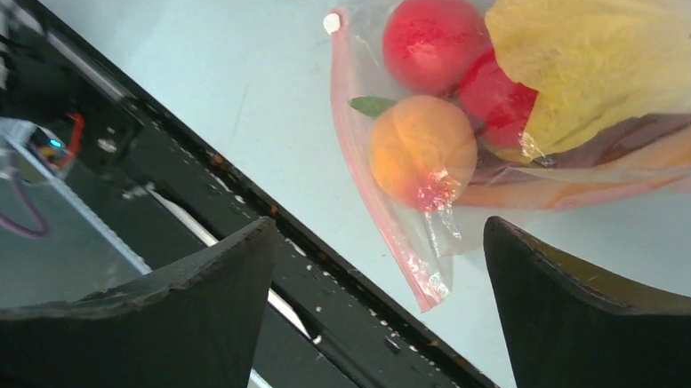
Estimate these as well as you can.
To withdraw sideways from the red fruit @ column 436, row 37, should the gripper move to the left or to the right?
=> left
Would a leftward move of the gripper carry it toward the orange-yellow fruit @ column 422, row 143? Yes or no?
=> no
